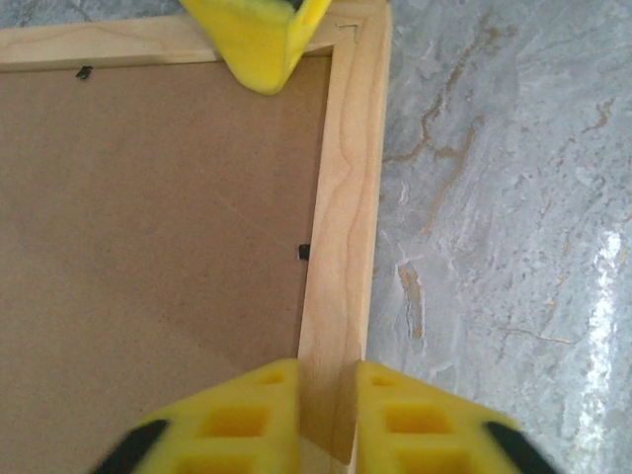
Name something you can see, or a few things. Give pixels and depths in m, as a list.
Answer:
- table [494, 217]: 0.128 m

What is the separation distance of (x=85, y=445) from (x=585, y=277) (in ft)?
0.544

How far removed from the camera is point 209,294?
12.5 centimetres

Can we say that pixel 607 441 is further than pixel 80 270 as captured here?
No

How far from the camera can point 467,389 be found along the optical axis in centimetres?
11.7

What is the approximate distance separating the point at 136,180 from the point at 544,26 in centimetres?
15.9

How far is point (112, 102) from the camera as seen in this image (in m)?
0.147

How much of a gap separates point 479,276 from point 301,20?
91 millimetres

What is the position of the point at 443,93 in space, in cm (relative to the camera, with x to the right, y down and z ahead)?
(4.5, -5.3, 14.1)

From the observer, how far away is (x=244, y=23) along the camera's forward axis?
94 mm

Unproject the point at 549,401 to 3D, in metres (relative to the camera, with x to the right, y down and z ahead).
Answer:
(0.067, 0.048, 0.113)

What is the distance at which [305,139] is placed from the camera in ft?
0.429

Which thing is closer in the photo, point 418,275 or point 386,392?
point 386,392

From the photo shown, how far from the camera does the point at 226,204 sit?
0.430 ft

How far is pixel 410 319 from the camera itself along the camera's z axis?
124 mm

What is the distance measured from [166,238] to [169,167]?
0.026 m

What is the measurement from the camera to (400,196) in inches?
5.28

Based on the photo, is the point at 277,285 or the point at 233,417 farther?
the point at 277,285
